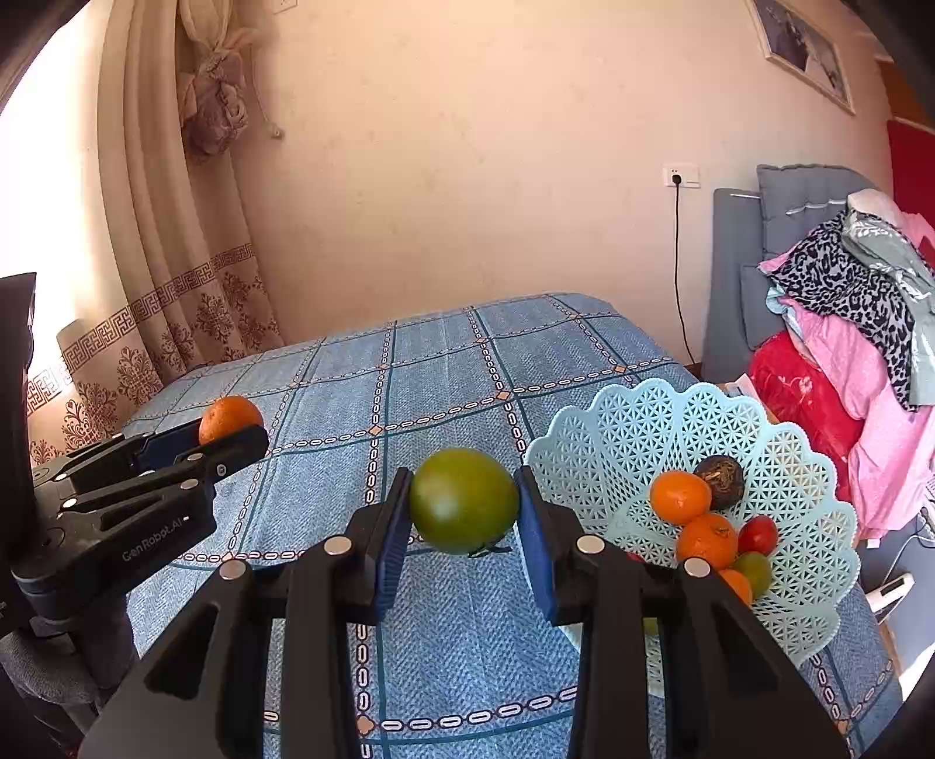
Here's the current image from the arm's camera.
camera fixed. does the dark round fruit near 722,473 move left or right to get centred horizontally?

left

For a robot that picked up the green fruit near 462,496, which way would it carry it to reach the dark round fruit near 722,473, left or right in the frame?

right

Measured from the camera's view, what's the offset of the pale blue lattice basket near 599,459 from the dark round fruit near 722,473 in left/right, up/down and forward/back?

7.9 cm to the left; 0.7 cm up; 4.2 cm forward

